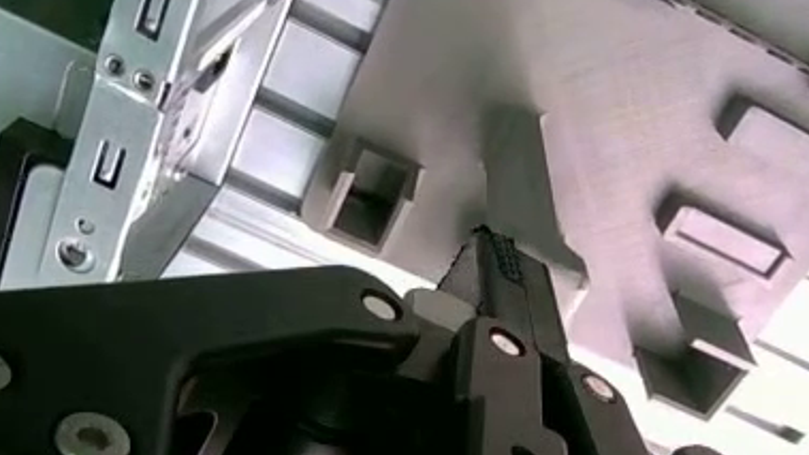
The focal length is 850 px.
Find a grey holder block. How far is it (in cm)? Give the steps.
Location: (696, 381)
Opposite edges: (662, 400), (726, 315)
Size in the image = √((726 - 662)² + (400 - 315)²) = 106 px
Real size ≈ 5.0 cm
Depth = focal length · real size / size in the image = 850 · 5.0 / 106 = 40.1 cm
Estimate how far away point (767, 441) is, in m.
0.44
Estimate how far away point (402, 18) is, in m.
0.33
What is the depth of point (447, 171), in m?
0.36
